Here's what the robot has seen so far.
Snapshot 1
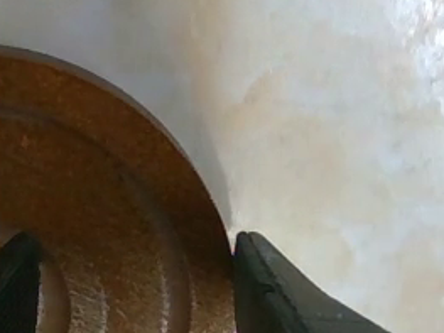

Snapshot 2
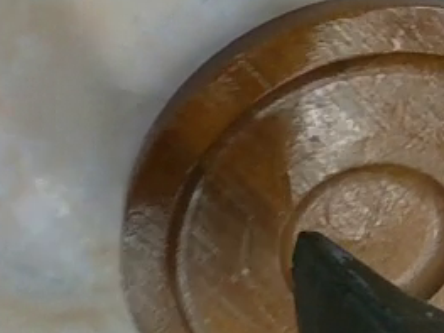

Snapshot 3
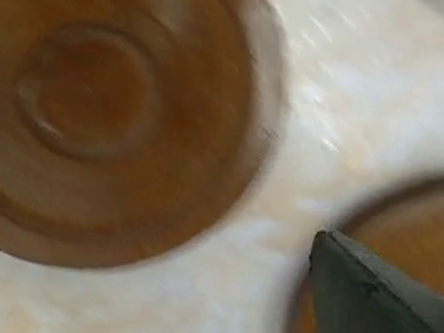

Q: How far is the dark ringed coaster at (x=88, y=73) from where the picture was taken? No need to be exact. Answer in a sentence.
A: Measured from the camera, the dark ringed coaster at (x=88, y=73) is 20 centimetres away.
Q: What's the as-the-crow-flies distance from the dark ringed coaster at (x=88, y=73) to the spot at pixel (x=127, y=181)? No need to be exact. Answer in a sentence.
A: The vector from the dark ringed coaster at (x=88, y=73) to the spot at pixel (x=127, y=181) has a length of 3 centimetres.
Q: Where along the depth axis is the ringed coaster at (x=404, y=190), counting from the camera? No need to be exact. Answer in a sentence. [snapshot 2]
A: The scene depth at the ringed coaster at (x=404, y=190) is 16 centimetres.
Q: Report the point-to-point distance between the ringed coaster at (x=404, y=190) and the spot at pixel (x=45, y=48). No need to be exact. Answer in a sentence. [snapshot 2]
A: Measured in 3D, the distance from the ringed coaster at (x=404, y=190) to the spot at pixel (x=45, y=48) is 8 centimetres.
